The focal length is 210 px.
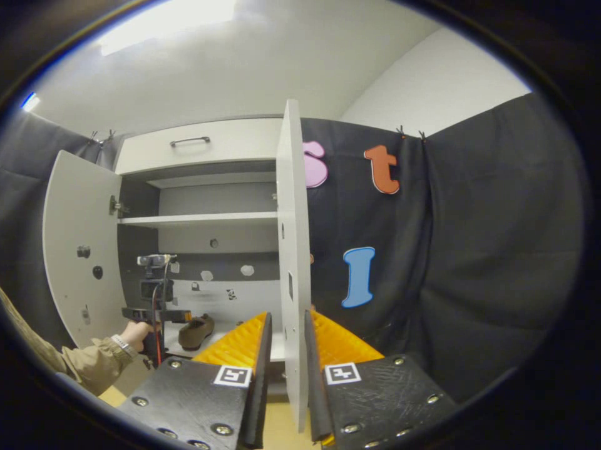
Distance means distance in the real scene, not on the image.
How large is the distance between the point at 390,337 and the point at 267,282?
79.9cm

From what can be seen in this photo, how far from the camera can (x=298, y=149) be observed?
21.6 cm

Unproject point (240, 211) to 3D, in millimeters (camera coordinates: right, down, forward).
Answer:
(-224, -58, 728)

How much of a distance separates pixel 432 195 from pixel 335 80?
1614 mm

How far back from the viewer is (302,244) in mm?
202

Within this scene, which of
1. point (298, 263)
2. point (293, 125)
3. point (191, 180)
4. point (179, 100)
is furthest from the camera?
point (179, 100)

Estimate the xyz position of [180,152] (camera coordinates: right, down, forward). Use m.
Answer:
(-0.310, -0.221, 0.426)

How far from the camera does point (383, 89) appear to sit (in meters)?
1.345

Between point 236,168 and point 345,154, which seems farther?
point 345,154

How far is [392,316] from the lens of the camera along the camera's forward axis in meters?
0.873

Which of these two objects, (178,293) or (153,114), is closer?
(178,293)

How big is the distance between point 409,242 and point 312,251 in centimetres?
49.6

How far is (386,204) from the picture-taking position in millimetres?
880

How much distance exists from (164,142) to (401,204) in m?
1.010

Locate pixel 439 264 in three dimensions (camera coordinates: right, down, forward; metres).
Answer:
(0.723, 0.220, 0.838)

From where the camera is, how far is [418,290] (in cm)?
90.8

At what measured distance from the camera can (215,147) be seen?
0.445 m

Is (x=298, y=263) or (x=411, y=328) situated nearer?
(x=298, y=263)

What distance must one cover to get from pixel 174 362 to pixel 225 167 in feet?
1.703

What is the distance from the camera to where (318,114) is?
84.89 inches

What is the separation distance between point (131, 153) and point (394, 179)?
1.080m

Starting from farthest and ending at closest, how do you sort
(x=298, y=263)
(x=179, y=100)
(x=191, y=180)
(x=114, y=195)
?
1. (x=179, y=100)
2. (x=191, y=180)
3. (x=114, y=195)
4. (x=298, y=263)

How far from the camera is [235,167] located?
50.2 cm
